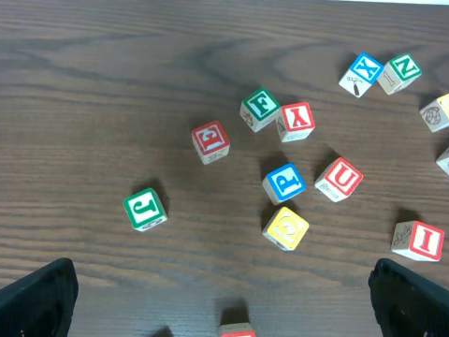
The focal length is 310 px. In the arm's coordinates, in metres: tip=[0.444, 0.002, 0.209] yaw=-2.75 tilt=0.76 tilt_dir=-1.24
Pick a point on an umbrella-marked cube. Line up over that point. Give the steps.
Umbrella-marked cube: pixel (142, 205)
Going straight down, the gripper lands at: (207, 267)
Gap right in the image: about -0.062 m
Gap up in the image: about 0.055 m
Image right, in the arm's axes = (cos(yaw), sin(yaw)) = (cos(-2.75), sin(-2.75)) = (-0.924, -0.382)
Image up, in the arm's axes = (-sin(yaw), cos(yaw)) = (0.382, -0.924)
Move = gap right * image right + gap up * image up = -0.062 * (-0.924, -0.382) + 0.055 * (0.382, -0.924) = (0.078, -0.027) m
New position = tip + move = (0.444, 0.002) + (0.078, -0.027) = (0.522, -0.025) m
Length of the move = sqrt(0.078^2 + (-0.027)^2) = 0.083 m
Already lined up (within 0.02 m)? 0.083 >= 0.02, so no
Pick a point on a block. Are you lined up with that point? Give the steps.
Block: pixel (417, 243)
Going straight down, the gripper lands at: (207, 267)
Gap right in the image: about 0.197 m
Gap up in the image: about 0.023 m
Image right, in the arm's axes = (cos(yaw), sin(yaw)) = (cos(-2.75), sin(-2.75)) = (-0.924, -0.382)
Image up, in the arm's axes = (-sin(yaw), cos(yaw)) = (0.382, -0.924)
Move = gap right * image right + gap up * image up = 0.197 * (-0.924, -0.382) + 0.023 * (0.382, -0.924) = (-0.173, -0.097) m
New position = tip + move = (0.444, 0.002) + (-0.173, -0.097) = (0.271, -0.095) m
Length of the move = sqrt((-0.173)^2 + (-0.097)^2) = 0.198 m
Lined up (within 0.02 m)? 0.198 >= 0.02, so no
